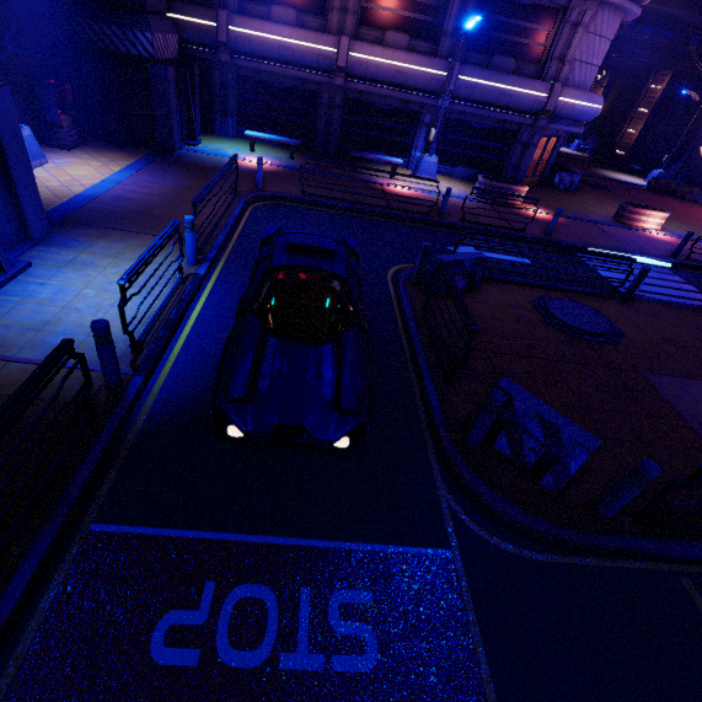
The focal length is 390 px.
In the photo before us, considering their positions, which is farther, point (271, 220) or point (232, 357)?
point (271, 220)

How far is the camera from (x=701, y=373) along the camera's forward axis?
9144 millimetres

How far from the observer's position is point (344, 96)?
63.0 feet

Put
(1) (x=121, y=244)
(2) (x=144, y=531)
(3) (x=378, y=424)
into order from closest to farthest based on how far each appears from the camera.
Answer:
(2) (x=144, y=531), (3) (x=378, y=424), (1) (x=121, y=244)

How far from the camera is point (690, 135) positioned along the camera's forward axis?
105ft

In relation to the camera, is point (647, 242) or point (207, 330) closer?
point (207, 330)

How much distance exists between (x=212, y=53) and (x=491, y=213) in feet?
45.8

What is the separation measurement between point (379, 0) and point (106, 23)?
10974mm

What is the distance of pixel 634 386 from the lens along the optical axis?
26.8ft

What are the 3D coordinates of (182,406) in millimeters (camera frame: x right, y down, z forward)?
(-2511, 832, 5741)

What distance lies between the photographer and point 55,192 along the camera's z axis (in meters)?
10.5

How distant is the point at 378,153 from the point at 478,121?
5.14 metres

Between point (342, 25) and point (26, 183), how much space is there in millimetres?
15599

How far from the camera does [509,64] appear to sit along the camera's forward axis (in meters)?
18.6

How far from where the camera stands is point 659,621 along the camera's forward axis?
4587 mm

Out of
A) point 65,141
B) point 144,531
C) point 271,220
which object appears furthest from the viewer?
point 65,141

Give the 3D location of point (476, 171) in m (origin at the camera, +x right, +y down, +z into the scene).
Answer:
(6.61, -9.48, 21.36)

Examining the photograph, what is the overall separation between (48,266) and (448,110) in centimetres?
1883

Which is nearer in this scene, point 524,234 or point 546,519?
point 546,519

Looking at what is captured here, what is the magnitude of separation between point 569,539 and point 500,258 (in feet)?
33.3

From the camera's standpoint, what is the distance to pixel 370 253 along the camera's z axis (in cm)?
1163

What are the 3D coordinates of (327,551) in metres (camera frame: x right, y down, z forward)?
(-0.28, 2.31, 4.46)

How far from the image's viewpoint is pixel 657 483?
608 cm
